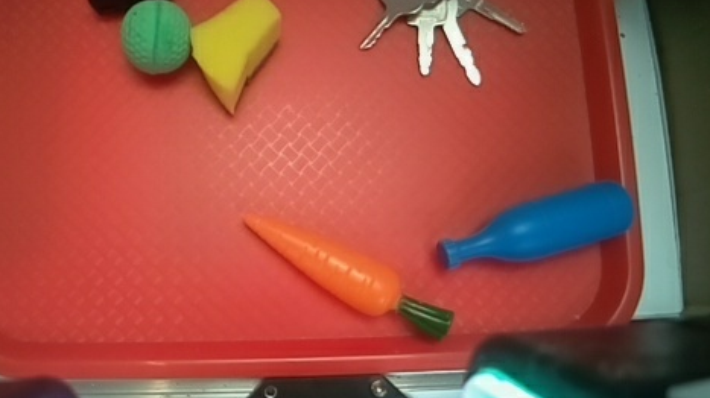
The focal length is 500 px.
### would the green ball seen at (157, 32) be more than 0.02 metres across
yes

### Not the pixel distance, the real one: how far is the yellow sponge seen at (236, 44) from the red tray seen at (282, 319), in meters? A rough figure will do.
0.17 metres

### how far is the green ball seen at (157, 32) from the toy carrot seen at (339, 274) in real life
Give it in meters. A rough figure will do.
0.18 metres

### Along the viewing direction, how far away is the toy carrot seen at (339, 274), in meters? A rough figure will do.
0.30 metres

